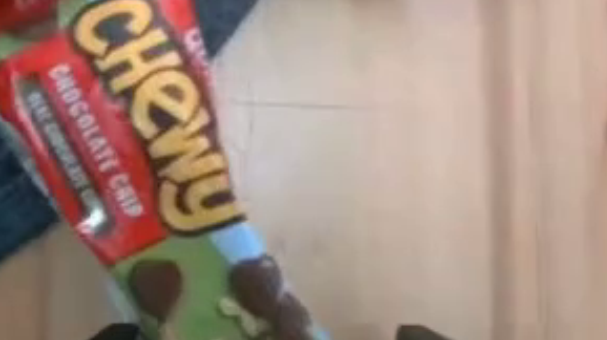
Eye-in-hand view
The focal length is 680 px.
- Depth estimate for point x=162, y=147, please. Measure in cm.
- about 9.2cm
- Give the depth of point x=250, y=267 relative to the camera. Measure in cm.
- about 9.5cm
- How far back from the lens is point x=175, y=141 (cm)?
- about 9.3cm
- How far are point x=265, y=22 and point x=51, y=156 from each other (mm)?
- about 42mm
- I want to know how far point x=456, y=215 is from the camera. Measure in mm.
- about 120mm
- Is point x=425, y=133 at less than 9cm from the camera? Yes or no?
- no
